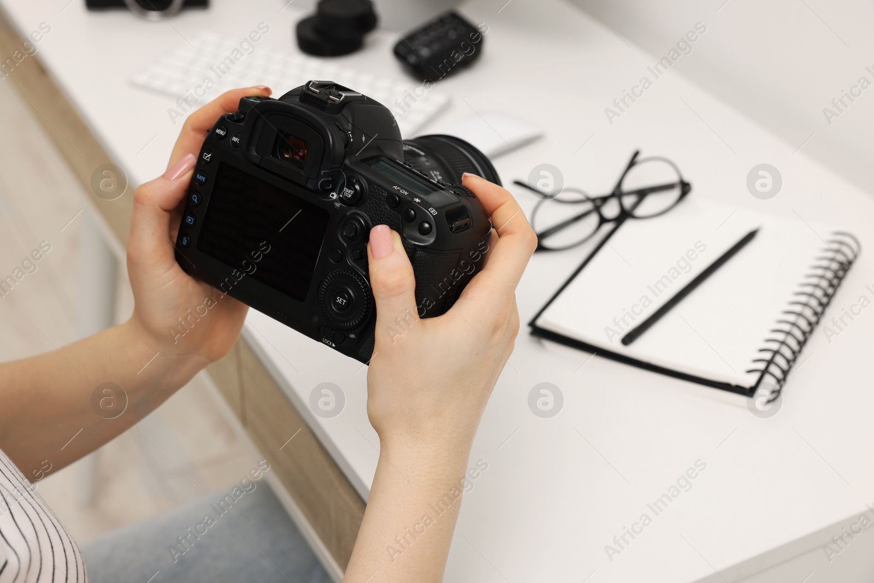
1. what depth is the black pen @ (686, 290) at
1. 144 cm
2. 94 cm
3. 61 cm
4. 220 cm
3.
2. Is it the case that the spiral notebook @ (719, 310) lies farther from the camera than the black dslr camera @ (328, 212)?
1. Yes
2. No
1.
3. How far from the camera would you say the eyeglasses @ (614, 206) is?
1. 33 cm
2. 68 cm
2.
